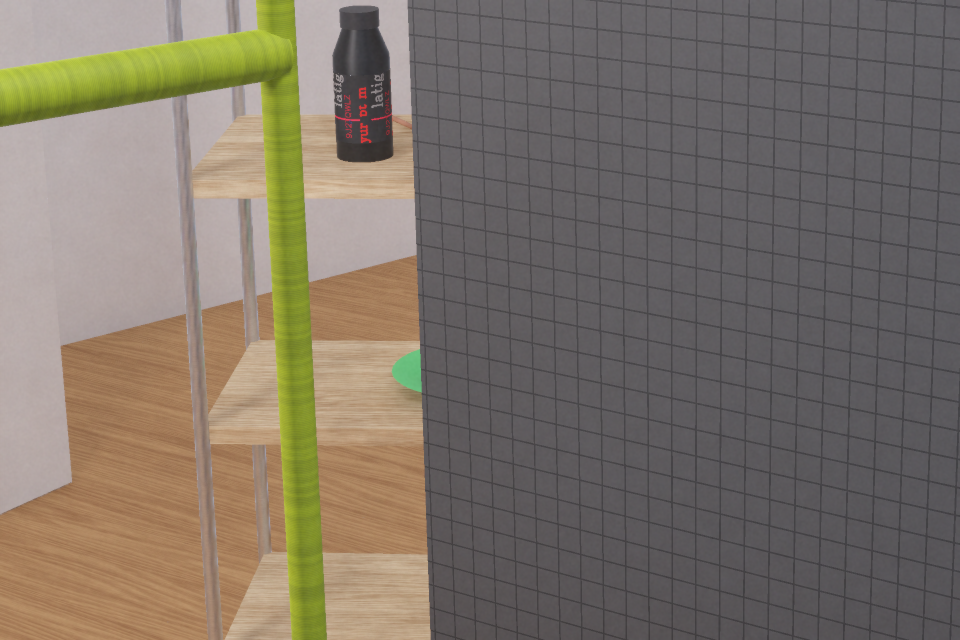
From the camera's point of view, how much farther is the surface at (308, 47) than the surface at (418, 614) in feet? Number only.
7.0

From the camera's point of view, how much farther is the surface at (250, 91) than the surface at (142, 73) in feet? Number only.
11.4

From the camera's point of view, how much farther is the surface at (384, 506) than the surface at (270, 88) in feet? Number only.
8.7

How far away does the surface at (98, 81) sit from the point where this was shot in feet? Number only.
1.9

